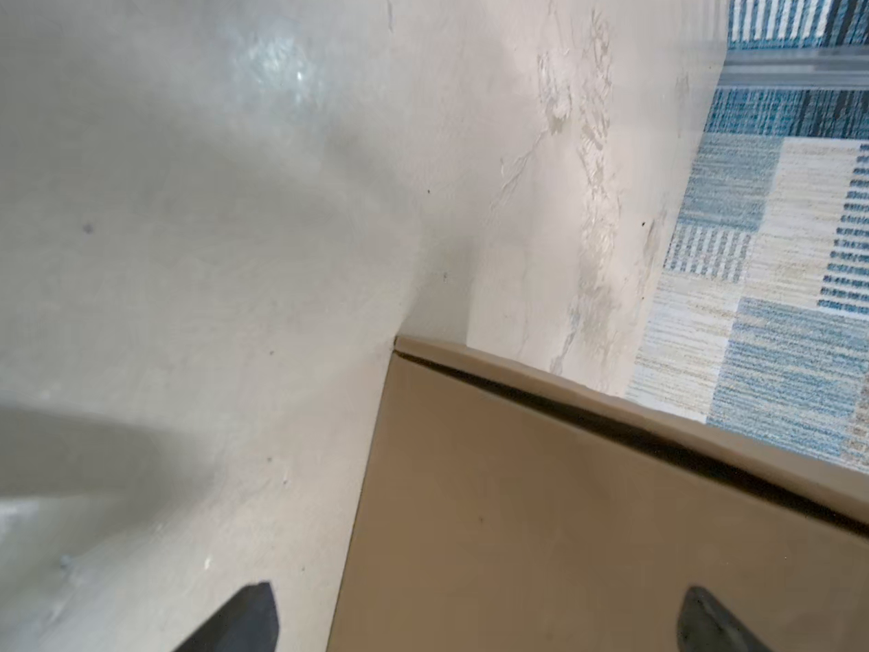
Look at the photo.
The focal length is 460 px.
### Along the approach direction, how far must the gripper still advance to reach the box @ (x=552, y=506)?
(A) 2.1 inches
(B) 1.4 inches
(B) 1.4 inches

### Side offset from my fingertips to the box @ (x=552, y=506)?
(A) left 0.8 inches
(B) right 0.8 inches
(B) right 0.8 inches

